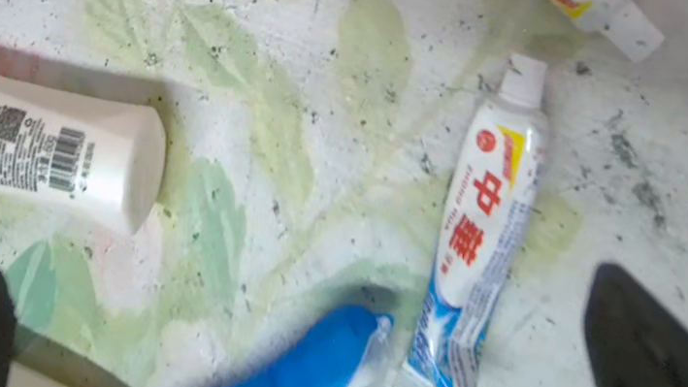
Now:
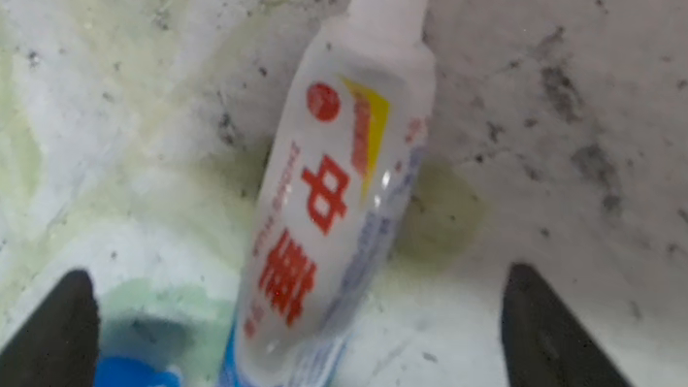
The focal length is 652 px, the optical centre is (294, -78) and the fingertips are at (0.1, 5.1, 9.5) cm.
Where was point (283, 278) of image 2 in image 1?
[464, 239]
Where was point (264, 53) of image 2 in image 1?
[448, 118]
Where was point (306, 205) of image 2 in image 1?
[476, 200]
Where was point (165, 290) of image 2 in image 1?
[383, 266]
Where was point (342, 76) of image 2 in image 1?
[497, 124]
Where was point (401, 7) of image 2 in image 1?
[529, 87]
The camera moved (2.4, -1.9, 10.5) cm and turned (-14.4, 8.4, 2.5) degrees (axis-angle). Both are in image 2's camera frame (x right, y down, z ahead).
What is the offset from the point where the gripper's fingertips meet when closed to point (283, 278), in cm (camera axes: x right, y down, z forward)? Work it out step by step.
Match in image 1: (464, 239)
Lens distortion: small
Corrected for the turn = (464, 239) rotated by (14.4, -8.4, -2.5) degrees = (364, 45)
Disparity in y = 45 - 278 = -233 px
Pixels from centre = 45 - (-78) = 123 px
Depth = (focal length · move down - pixels from centre · move ahead) / disparity = (652 · (-1.9) - 123 · 10.5) / (-233) = (-1238.8 - 1291.5) / (-233) = -2530.3 / (-233) = 10.9 cm
Right of the camera ≈ -0.2 cm
Down from the camera ≈ 5.5 cm
Offset = (right, down, depth) - fingertips = (-0.2, 5.5, 10.9) - (0.1, 5.1, 9.5) = (-0.3, 0.4, 1.4) cm
Would closing now pinch that exact spot? maybe
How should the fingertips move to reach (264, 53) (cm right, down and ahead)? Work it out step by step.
Match in image 1: (448, 118)
Lens distortion: small, but non-square pixels can throw off triangulation
Depth ≈ 11.6 cm
Right of the camera = (x - centre x) · depth / focal length = (264 - 294) · 11.6 / 652 = -0.5 cm
Down from the camera = (y - centre y) · depth / focal length = (53 - (-78)) · 11.6 / 652 = 2.3 cm
Offset = (right, down, depth) - fingertips = (-0.5, 2.3, 11.6) - (0.1, 5.1, 9.5) = (-0.6, -2.8, 2.1) cm
Would closing now pinch that exact spot? no
